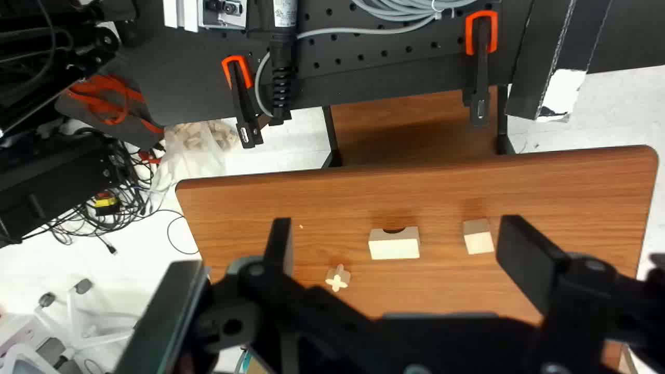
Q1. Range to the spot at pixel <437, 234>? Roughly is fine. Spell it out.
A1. twenty inches

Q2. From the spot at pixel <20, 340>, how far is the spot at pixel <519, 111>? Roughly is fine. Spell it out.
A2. one hundred thirteen inches

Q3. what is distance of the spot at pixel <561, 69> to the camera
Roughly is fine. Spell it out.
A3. fourteen inches

